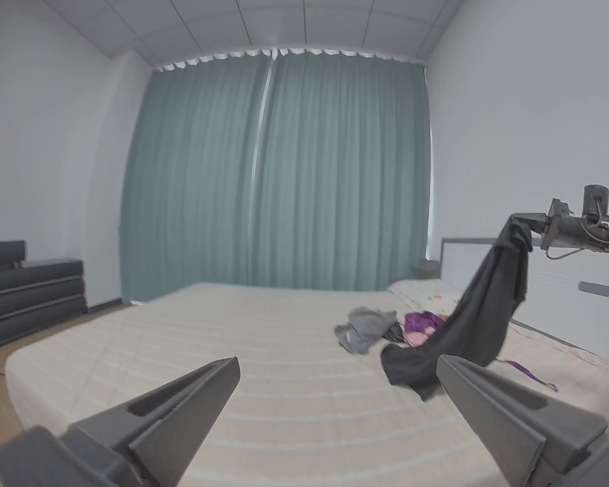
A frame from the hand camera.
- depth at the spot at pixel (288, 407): 0.4 m
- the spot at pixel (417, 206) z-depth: 1.9 m
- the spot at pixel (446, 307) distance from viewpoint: 0.9 m
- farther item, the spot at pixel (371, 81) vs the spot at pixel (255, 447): The spot at pixel (371, 81)
